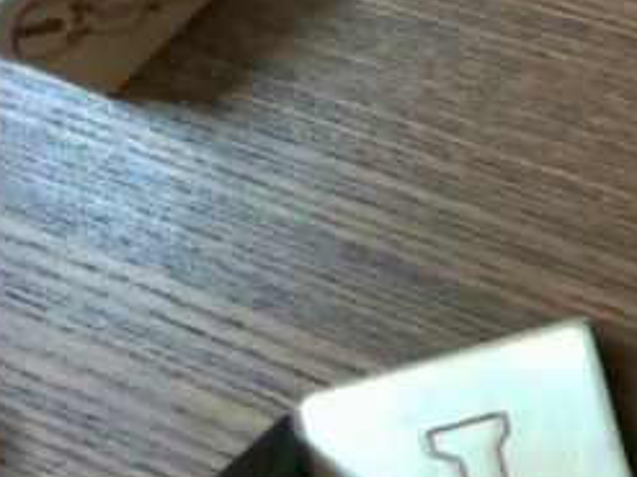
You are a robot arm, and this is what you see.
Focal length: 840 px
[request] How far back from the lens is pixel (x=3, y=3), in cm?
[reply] Close to 10.3 centimeters.
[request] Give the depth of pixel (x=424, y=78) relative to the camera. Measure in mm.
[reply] Pixel (x=424, y=78) sits about 116 millimeters away.
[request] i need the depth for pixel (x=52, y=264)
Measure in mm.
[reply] Close to 132 millimeters.
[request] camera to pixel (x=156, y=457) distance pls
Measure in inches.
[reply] About 4.9 inches.
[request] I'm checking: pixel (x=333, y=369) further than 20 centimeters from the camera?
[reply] no
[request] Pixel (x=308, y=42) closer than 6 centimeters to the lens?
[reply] no
